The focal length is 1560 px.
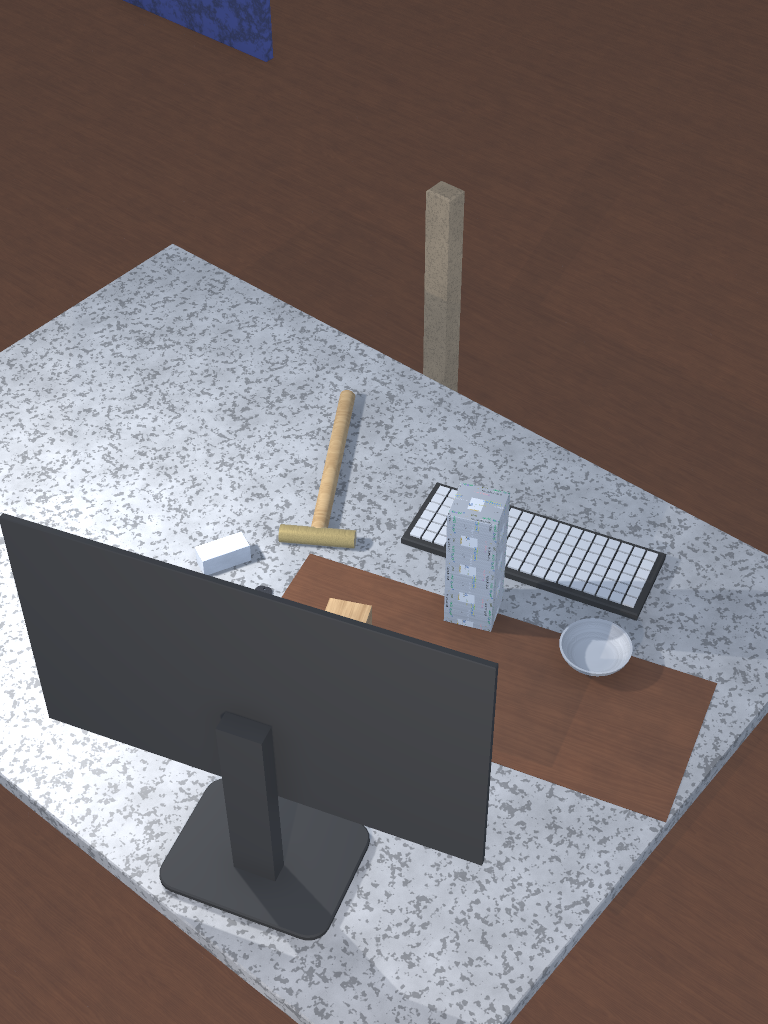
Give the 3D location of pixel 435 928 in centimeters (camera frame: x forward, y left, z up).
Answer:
(182.6, -6.0, -48.7)

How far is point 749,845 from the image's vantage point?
9.614 ft

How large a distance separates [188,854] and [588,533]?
0.754m

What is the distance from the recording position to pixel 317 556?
2.252 m

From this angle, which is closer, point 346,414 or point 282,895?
point 282,895

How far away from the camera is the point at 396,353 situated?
397.3cm

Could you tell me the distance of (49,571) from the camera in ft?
5.425

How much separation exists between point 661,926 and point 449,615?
983mm

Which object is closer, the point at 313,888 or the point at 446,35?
the point at 313,888

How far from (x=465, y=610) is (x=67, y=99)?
3.275 m

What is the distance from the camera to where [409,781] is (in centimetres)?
165.7

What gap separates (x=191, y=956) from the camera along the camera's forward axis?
277.3 centimetres

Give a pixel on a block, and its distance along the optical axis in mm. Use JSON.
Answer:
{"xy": [223, 553], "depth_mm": 2214}

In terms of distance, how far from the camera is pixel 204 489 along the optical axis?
92.65 inches

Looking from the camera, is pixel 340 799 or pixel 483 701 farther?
pixel 340 799

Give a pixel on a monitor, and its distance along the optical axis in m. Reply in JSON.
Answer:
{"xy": [261, 721], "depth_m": 1.689}

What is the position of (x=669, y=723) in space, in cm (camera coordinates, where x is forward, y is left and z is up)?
(203.5, -37.2, -27.6)

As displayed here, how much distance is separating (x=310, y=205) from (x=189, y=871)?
288.9cm

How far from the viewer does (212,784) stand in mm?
1960
